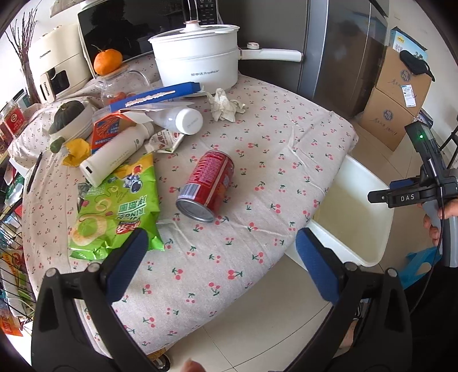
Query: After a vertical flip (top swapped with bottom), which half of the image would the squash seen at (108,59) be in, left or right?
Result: left
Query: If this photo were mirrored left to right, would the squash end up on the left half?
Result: no
